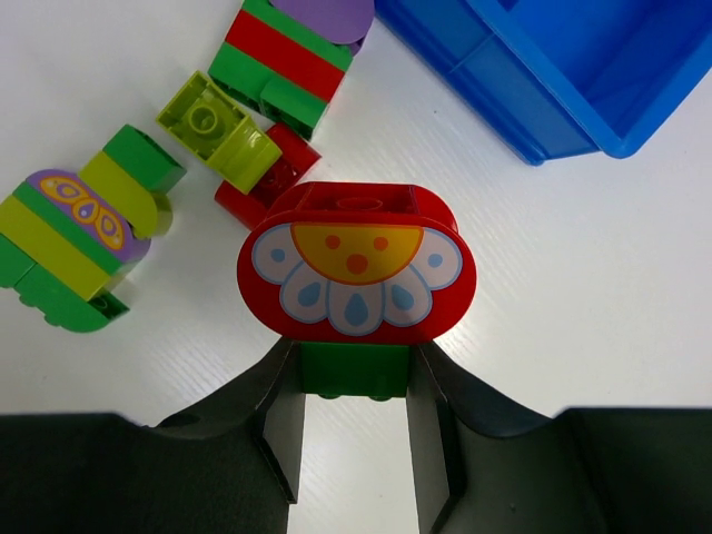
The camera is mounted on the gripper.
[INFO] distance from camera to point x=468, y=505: 0.068 metres
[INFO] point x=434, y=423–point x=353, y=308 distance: 0.040 metres
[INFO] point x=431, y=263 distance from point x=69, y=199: 0.209 metres
